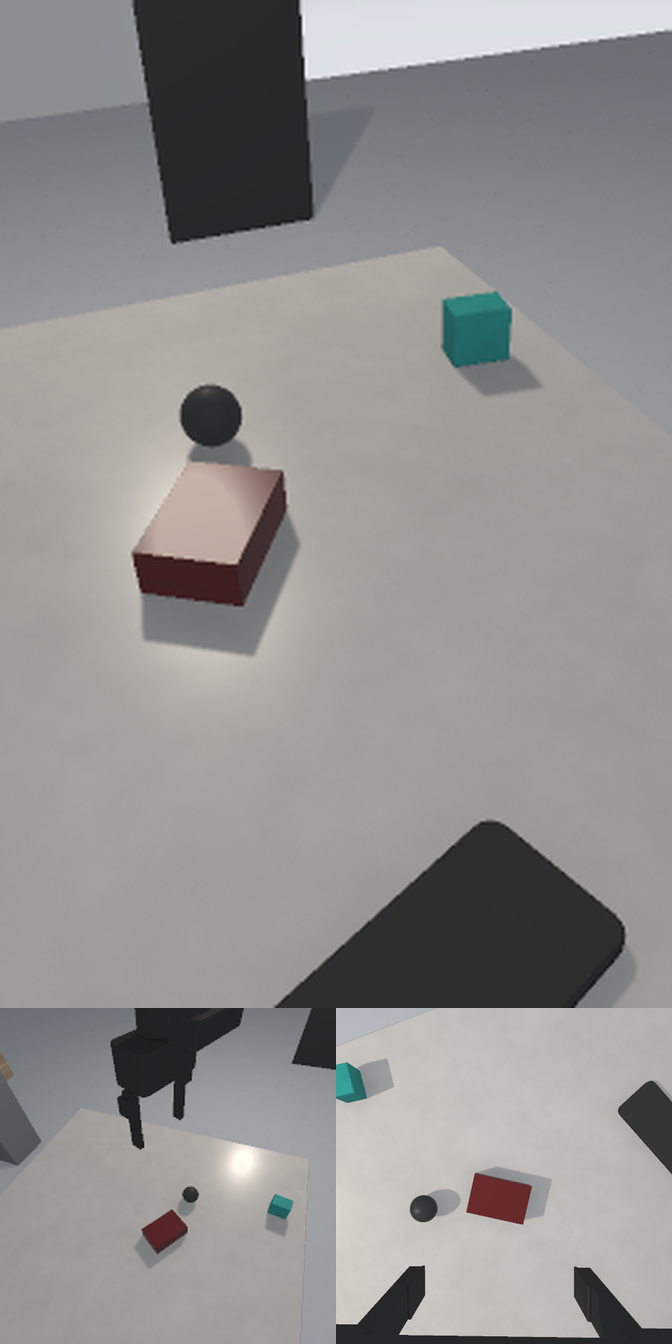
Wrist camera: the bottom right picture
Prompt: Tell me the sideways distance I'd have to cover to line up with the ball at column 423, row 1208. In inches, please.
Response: left by 4.6 in

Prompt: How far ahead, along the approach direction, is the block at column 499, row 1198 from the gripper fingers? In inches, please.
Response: 11.6 in

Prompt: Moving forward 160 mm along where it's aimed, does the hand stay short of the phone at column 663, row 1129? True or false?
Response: true

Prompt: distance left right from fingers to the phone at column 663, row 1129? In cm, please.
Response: right by 26.3 cm

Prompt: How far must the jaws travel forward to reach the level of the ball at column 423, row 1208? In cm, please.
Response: 28.1 cm

